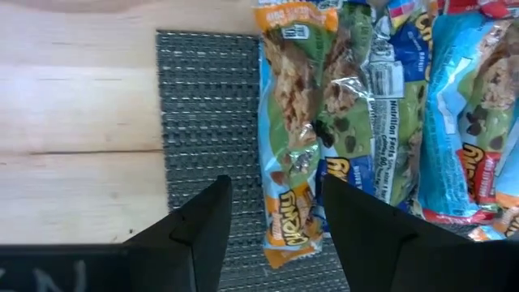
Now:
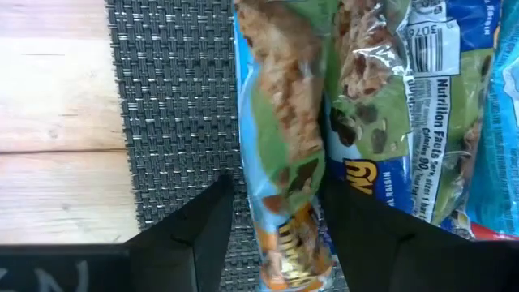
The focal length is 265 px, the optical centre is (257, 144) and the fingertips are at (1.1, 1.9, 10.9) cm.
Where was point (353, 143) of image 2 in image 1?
[332, 146]
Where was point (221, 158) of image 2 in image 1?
[234, 158]
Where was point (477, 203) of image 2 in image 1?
[425, 193]
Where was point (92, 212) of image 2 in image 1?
[132, 199]
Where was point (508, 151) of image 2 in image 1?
[441, 152]
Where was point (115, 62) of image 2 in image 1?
[159, 85]
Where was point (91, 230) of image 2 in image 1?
[131, 214]
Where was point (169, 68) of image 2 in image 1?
[198, 90]
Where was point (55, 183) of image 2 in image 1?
[107, 176]
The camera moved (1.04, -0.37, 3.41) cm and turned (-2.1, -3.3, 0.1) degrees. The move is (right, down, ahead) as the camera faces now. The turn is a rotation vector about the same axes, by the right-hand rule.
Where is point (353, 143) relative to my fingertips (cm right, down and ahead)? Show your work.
Match in image 1: (332, 146)
Lens distortion: small
Without the rotation = (332, 146) rotated by (2.1, 3.3, -0.1) degrees = (349, 136)
Parallax in y = 136 - 143 = -7 px, too small to triangulate
Estimated depth ~ 9.2 cm
Right of the camera = (x - centre x) * depth / focal length = (353 - 257) * 9.2 / 265 = 3.3 cm
Down from the camera = (y - centre y) * depth / focal length = (143 - 144) * 9.2 / 265 = 0.0 cm
From the fingertips = (right, down, depth) - fingertips = (3.3, 0.0, 9.2) - (1.1, 1.9, 10.9) = (2.2, -1.9, -1.7) cm
Between the fingers? no
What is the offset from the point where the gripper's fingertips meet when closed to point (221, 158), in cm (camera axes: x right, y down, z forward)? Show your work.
Match in image 1: (234, 158)
Lens distortion: small
Without the rotation = (234, 158) rotated by (2.1, 3.3, -0.1) degrees = (249, 148)
Parallax in x = 249 - 221 = 28 px
Pixels from centre = 249 - 257 = -8 px
Depth = (focal length * move right - pixels from centre * move ahead) / parallax = (265 * 1.04 - (-8) * 3.41) / 28 = (275.6 - (-27.28)) / 28 = 302.88 / 28 = 10.8 cm
Right of the camera = (x - centre x) * depth / focal length = (221 - 257) * 10.8 / 265 = -1.5 cm
Down from the camera = (y - centre y) * depth / focal length = (158 - 144) * 10.8 / 265 = 0.6 cm
From the fingertips = (right, down, depth) - fingertips = (-1.5, 0.6, 10.8) - (1.1, 1.9, 10.9) = (-2.6, -1.3, -0.1) cm
Between the fingers? maybe
